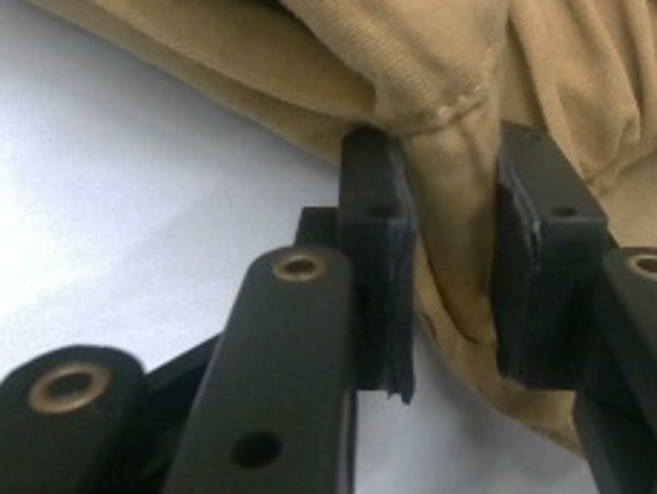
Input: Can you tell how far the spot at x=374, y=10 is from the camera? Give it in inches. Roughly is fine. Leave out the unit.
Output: 3
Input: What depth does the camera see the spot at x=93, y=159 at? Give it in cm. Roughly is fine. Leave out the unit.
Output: 11
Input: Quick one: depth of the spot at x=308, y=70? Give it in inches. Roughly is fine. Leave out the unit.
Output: 3
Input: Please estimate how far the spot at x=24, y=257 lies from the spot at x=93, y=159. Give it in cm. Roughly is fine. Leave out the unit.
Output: 2
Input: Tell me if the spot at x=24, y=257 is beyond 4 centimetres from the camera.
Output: yes
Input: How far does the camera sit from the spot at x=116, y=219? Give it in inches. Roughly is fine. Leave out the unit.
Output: 4
